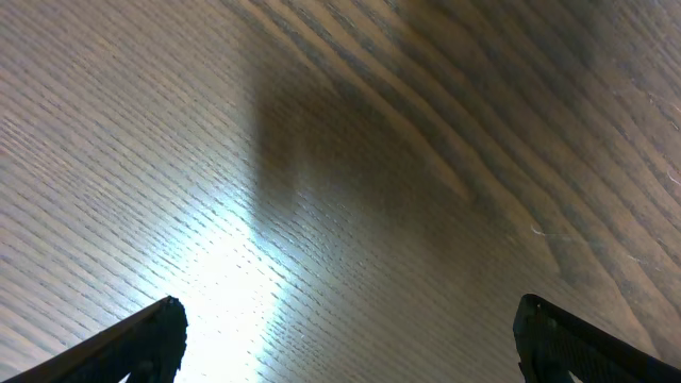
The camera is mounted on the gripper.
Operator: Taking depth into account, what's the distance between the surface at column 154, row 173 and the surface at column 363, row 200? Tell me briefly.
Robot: roughly 9.3cm
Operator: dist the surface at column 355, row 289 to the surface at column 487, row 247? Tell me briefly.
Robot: About 6.7cm.
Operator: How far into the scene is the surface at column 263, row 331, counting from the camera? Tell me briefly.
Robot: Approximately 16.6cm.
